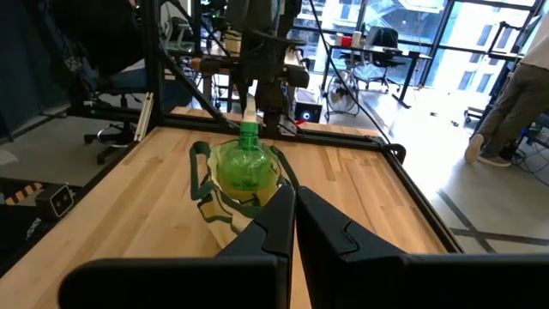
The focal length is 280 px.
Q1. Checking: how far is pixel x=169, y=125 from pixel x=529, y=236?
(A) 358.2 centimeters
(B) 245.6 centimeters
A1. (B) 245.6 centimeters

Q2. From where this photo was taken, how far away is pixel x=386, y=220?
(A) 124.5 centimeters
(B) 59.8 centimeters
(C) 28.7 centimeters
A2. (B) 59.8 centimeters

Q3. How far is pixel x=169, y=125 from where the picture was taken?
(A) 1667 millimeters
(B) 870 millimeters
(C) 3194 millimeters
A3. (B) 870 millimeters

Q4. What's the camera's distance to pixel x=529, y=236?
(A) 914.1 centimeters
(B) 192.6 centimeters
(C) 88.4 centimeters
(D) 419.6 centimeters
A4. (B) 192.6 centimeters

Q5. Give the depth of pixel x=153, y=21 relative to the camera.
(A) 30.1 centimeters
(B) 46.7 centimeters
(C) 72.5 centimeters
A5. (C) 72.5 centimeters

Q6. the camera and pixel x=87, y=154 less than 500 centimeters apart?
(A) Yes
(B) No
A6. (A) Yes

